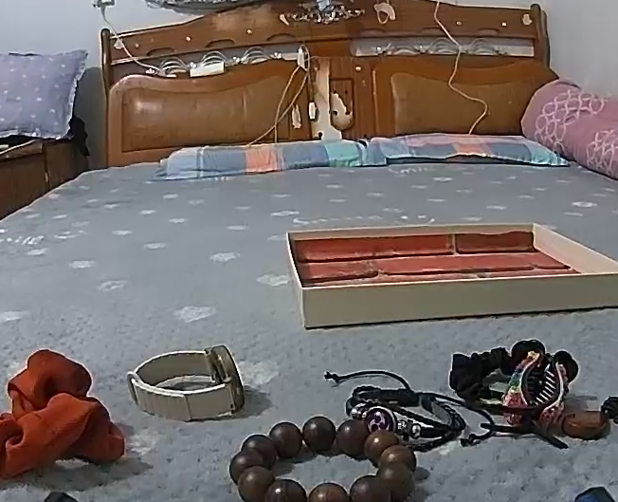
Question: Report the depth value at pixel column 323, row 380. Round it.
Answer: About 0.4 m.

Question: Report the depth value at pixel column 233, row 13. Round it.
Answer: About 2.2 m.

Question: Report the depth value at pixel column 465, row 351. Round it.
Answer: About 0.4 m.

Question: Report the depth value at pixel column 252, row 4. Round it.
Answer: About 2.2 m.

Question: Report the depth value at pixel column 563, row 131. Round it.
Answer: About 1.8 m.

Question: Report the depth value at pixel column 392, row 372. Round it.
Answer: About 0.4 m.

